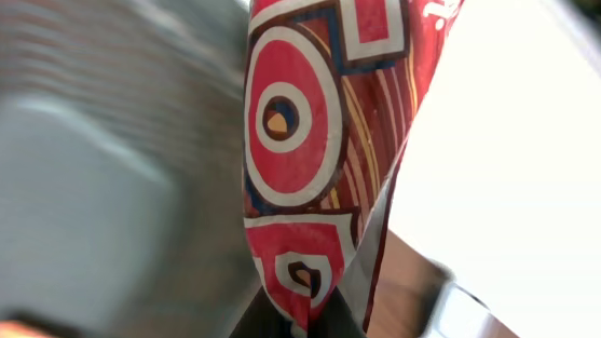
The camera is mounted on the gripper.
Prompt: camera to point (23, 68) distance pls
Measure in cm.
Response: approximately 34.2 cm

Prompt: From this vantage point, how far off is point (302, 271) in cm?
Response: approximately 6.9 cm

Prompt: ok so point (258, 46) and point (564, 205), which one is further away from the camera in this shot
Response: point (564, 205)

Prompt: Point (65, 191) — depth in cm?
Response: approximately 36.8 cm

